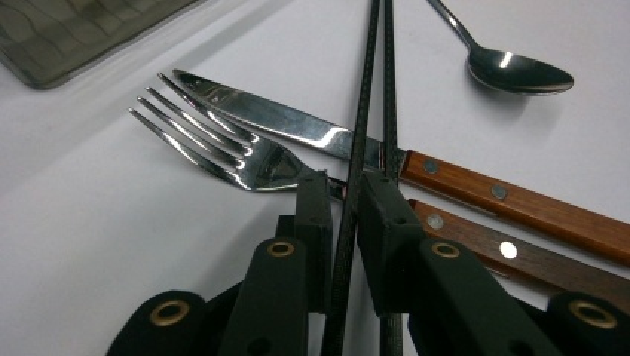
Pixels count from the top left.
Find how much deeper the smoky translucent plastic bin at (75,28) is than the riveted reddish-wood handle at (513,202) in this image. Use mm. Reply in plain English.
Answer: My estimate is 29 mm.
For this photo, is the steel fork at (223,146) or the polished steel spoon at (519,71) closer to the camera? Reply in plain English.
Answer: Looks like the steel fork.
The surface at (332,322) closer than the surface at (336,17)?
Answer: Yep
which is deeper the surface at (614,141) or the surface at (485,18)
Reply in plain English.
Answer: Farther: the surface at (485,18)
